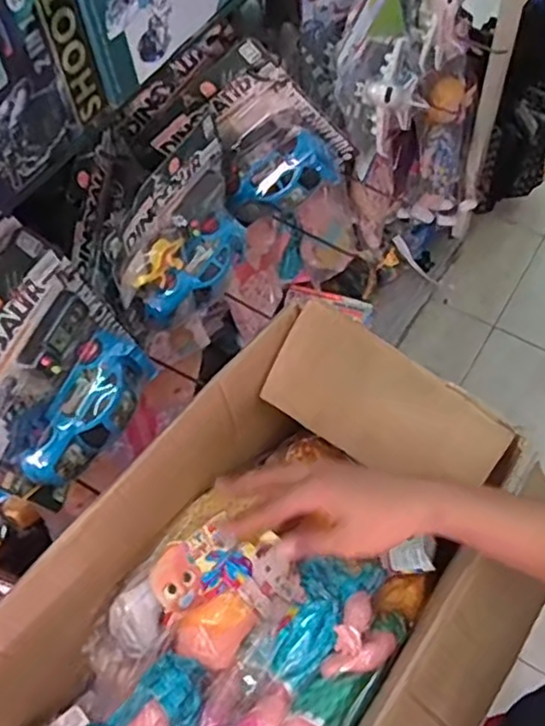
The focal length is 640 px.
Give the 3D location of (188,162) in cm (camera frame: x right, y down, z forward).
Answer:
(-8.3, -20.6, 67.8)

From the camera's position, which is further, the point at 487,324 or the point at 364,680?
the point at 487,324

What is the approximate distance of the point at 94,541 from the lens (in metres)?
0.61

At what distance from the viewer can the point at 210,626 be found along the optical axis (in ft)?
1.93

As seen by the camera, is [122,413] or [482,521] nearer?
[482,521]

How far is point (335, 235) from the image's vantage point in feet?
4.24

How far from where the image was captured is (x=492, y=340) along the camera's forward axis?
1763mm

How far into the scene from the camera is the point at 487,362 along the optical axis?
5.775 feet

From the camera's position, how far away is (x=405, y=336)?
1.74 meters

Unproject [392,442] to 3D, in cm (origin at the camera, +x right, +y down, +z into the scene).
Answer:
(12.6, 8.2, 65.3)

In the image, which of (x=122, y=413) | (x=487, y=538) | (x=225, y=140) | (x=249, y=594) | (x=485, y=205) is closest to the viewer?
(x=487, y=538)

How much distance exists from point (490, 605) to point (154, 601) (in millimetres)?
314

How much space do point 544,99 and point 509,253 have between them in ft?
1.47

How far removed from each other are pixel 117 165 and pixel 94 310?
15.4 cm

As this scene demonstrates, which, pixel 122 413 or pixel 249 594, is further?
pixel 122 413

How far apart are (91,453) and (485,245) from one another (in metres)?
1.49

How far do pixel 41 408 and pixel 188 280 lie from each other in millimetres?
209

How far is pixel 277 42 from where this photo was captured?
0.83 meters

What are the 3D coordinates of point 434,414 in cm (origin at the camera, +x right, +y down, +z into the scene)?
(16.2, 5.2, 62.3)

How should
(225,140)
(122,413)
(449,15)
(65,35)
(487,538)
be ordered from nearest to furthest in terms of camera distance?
(65,35), (487,538), (122,413), (225,140), (449,15)

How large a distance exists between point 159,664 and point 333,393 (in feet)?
0.97

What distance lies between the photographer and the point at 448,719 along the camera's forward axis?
0.53 meters

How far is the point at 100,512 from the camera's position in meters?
0.61
